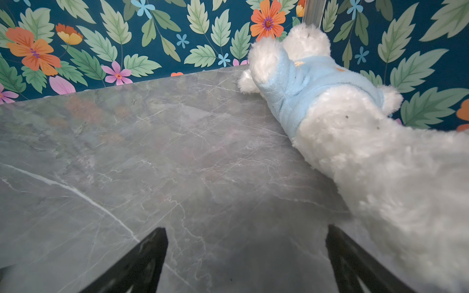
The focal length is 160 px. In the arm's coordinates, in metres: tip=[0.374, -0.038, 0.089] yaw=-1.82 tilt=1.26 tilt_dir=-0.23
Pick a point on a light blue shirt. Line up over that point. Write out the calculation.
Light blue shirt: pixel (292, 90)
Spot straight below the gripper: (246, 267)
Gap right in the image ~ 0.050 m
Gap up in the image ~ 0.113 m
Image right, in the arm's axes = (cos(yaw), sin(yaw)) = (cos(-1.82), sin(-1.82)) = (-0.247, -0.969)
Image up, in the arm's axes = (-sin(yaw), cos(yaw)) = (0.969, -0.247)
Move = gap right * image right + gap up * image up = 0.050 * (-0.247, -0.969) + 0.113 * (0.969, -0.247) = (0.097, -0.076) m
New position = tip + move = (0.374, -0.038) + (0.097, -0.076) = (0.471, -0.114) m
Length of the move = sqrt(0.097**2 + (-0.076)**2) = 0.123 m
Lined up to begin with (within 0.02 m)? 0.123 >= 0.02, so no
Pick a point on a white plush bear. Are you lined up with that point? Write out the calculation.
White plush bear: pixel (398, 170)
Spot straight below the gripper: (246, 267)
Gap right in the image ~ 0.092 m
Gap up in the image ~ 0.025 m
Image right, in the arm's axes = (cos(yaw), sin(yaw)) = (cos(-1.82), sin(-1.82)) = (-0.247, -0.969)
Image up, in the arm's axes = (-sin(yaw), cos(yaw)) = (0.969, -0.247)
Move = gap right * image right + gap up * image up = 0.092 * (-0.247, -0.969) + 0.025 * (0.969, -0.247) = (0.002, -0.095) m
New position = tip + move = (0.374, -0.038) + (0.002, -0.095) = (0.376, -0.133) m
Length of the move = sqrt(0.002**2 + (-0.095)**2) = 0.095 m
Lined up (within 0.02 m)? 0.095 >= 0.02, so no
